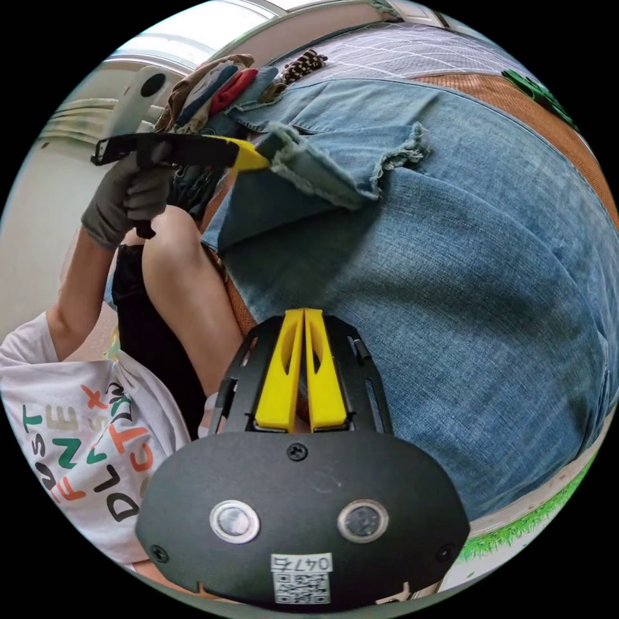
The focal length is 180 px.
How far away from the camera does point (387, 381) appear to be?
131 mm

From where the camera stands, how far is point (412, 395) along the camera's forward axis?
120 millimetres

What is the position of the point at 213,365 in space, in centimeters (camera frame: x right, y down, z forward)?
(-11.8, 6.1, 19.4)

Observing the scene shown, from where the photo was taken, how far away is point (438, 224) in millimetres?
108

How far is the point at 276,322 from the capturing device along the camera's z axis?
0.342 feet

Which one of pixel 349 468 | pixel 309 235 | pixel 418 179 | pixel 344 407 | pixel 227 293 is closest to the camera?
pixel 349 468

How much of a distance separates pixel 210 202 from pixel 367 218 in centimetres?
39.4

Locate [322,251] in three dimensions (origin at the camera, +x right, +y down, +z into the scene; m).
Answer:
(0.010, -0.061, 0.172)

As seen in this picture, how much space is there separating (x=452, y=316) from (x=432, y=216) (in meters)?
0.077

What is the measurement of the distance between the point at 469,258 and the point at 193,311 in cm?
28.9

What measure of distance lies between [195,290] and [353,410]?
0.787ft

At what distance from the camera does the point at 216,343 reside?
201 millimetres

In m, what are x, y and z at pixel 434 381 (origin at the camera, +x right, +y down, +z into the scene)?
(0.092, 0.050, 0.112)

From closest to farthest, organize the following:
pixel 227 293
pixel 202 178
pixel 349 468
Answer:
pixel 349 468 < pixel 227 293 < pixel 202 178

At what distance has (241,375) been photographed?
0.074 metres

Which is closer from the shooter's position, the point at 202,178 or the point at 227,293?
the point at 227,293

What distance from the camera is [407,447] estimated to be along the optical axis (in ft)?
0.142

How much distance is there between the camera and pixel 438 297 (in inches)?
4.49

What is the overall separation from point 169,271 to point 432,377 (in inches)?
12.58

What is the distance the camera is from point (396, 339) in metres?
0.132

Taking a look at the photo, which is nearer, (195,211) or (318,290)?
(318,290)
